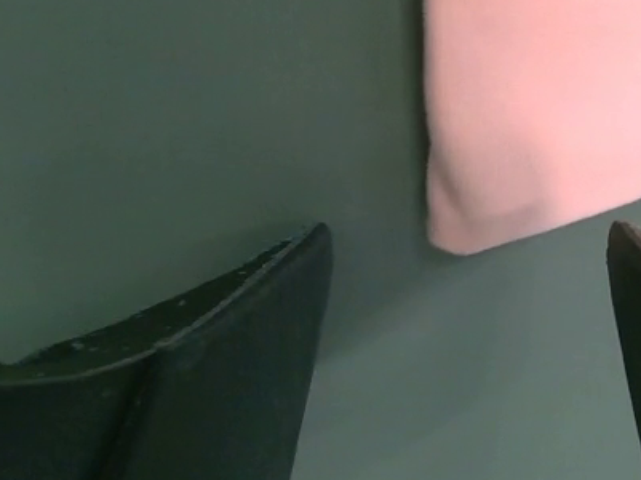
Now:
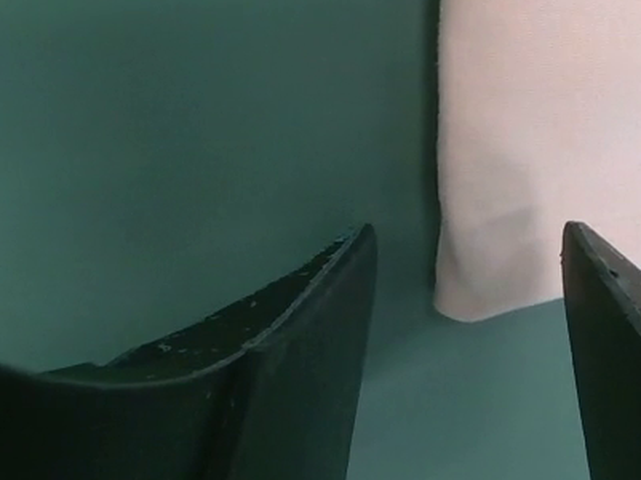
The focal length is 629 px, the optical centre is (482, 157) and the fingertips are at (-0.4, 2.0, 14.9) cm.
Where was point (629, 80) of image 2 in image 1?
[602, 18]
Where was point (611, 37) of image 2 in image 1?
out of view
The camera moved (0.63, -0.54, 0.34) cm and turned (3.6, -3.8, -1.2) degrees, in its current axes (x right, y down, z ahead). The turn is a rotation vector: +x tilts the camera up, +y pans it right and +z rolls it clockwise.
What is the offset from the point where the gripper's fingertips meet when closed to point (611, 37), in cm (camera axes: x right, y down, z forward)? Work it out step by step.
Match in image 1: out of view, so can't triangulate
Depth by eye ~ 16.5 cm
Right of the camera = (x - centre x) * depth / focal length = (611 - 482) * 16.5 / 629 = 3.4 cm
Down from the camera = (y - centre y) * depth / focal length = (37 - 157) * 16.5 / 629 = -3.1 cm
Offset = (right, down, depth) - fingertips = (3.4, -3.1, 16.5) - (-0.4, 2.0, 14.9) = (3.8, -5.1, 1.6) cm
Is that point where the fingertips would close? no
